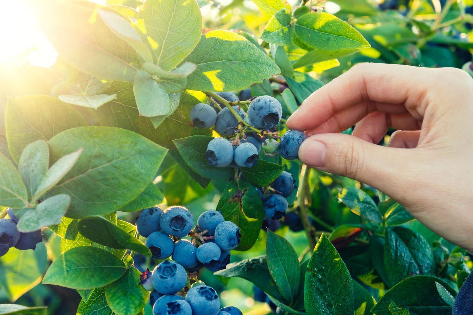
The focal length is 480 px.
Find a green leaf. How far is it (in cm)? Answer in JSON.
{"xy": [102, 160], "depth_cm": 21.4}
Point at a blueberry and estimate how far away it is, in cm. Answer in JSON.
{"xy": [169, 277], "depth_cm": 22.8}
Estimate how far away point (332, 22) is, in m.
0.290
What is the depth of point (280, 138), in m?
0.277
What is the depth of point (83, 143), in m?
0.215
